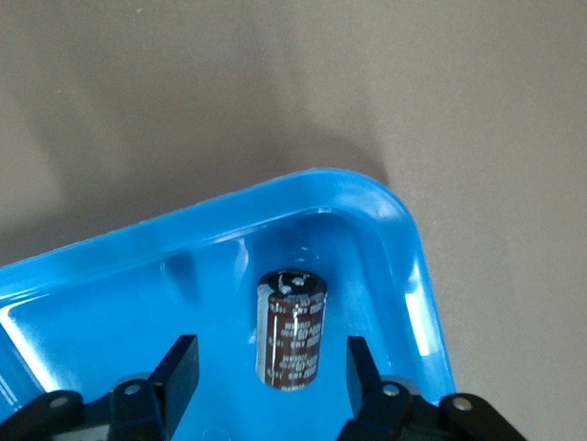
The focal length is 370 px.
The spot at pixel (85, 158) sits 16.5 centimeters from the camera.
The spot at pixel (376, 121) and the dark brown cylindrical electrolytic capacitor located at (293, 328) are 9.2 centimeters apart.
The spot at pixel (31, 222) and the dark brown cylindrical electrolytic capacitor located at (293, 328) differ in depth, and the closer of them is the dark brown cylindrical electrolytic capacitor located at (293, 328).
